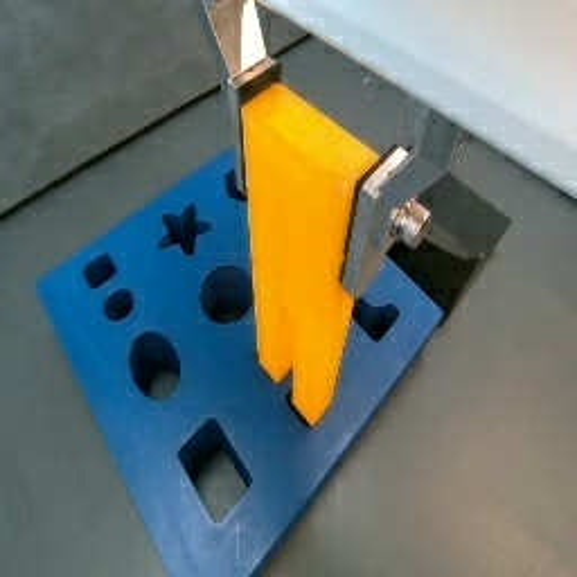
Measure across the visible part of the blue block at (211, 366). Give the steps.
True span ≈ 23.5 cm
Endpoints: (68, 259), (337, 460)
Span in the image = √((337 − 68)² + (460 − 259)²) = 336 px
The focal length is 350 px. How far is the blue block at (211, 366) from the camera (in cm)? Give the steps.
Distance = focal length × true span ÷ span in the image = 350 × 23.5 ÷ 336 = 24.5 cm
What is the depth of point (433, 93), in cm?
7.0
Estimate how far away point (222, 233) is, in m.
0.298
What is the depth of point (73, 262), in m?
0.280
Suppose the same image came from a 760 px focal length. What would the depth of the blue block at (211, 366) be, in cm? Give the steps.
Distance = focal length × true span ÷ span in the image = 760 × 23.5 ÷ 336 = 53.2 cm
